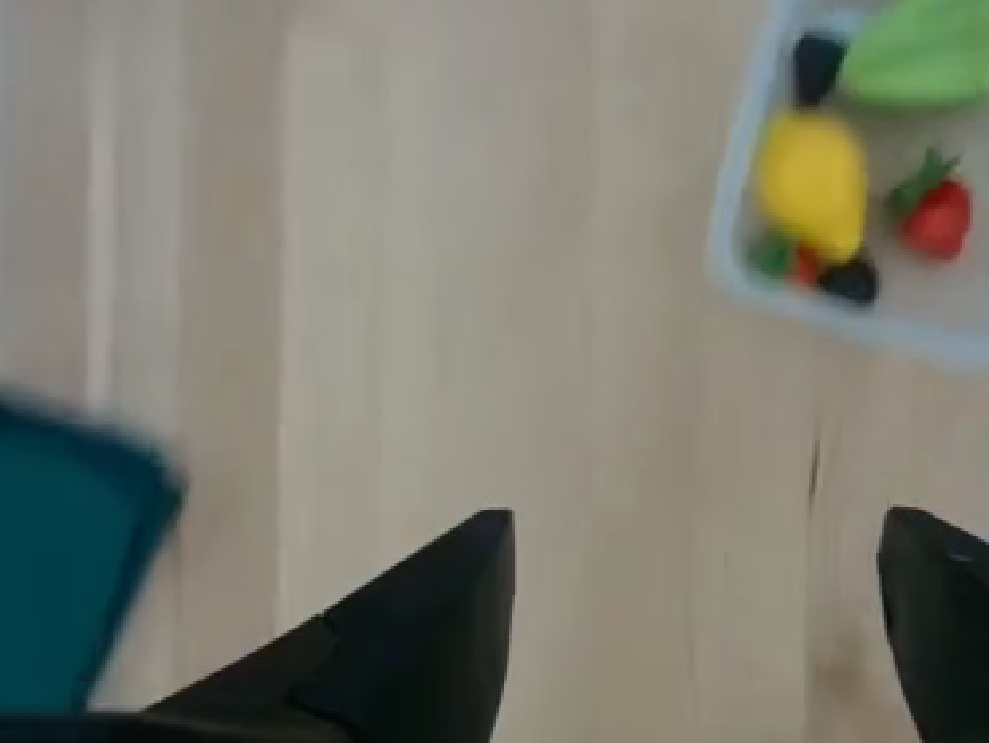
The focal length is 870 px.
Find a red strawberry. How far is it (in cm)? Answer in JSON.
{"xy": [931, 199], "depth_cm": 35.9}
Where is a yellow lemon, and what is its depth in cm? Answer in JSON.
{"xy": [813, 178], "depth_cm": 33.6}
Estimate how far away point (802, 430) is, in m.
0.373
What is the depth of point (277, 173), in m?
0.385
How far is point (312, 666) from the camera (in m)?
0.065
